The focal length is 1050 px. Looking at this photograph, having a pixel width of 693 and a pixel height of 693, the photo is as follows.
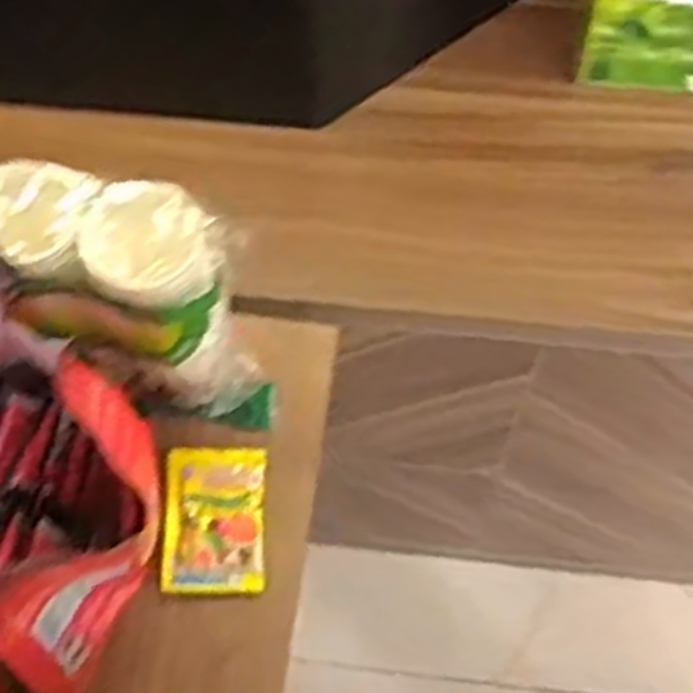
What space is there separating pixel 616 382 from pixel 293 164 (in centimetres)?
32.8

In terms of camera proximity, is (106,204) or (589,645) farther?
(589,645)

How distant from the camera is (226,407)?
0.763 m

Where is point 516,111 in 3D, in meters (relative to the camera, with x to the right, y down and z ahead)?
(0.140, -0.194, 0.864)

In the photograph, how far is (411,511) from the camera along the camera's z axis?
131.5 cm

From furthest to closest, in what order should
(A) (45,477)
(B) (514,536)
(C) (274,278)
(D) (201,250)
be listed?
1. (B) (514,536)
2. (C) (274,278)
3. (A) (45,477)
4. (D) (201,250)

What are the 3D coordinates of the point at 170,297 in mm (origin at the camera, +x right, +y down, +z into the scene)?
(-102, -28, 605)

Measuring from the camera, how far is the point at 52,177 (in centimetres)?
61.3

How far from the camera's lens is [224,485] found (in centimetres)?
72.4

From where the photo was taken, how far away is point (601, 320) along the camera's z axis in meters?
0.815

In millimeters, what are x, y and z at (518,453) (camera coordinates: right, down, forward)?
(174, 108, 1061)

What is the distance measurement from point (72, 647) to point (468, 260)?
420mm

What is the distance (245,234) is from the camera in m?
0.830

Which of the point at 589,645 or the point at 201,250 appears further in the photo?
the point at 589,645

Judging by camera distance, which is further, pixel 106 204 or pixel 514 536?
pixel 514 536

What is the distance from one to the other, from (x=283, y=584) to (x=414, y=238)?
29.8 cm

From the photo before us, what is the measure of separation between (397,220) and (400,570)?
71.9 cm

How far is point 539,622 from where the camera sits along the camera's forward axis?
1418 millimetres

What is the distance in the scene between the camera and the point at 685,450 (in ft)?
3.299

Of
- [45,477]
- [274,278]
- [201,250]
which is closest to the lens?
[201,250]

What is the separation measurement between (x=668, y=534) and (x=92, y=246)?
89.3 centimetres

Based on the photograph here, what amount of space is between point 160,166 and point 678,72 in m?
0.434

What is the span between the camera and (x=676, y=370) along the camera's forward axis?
2.823 ft
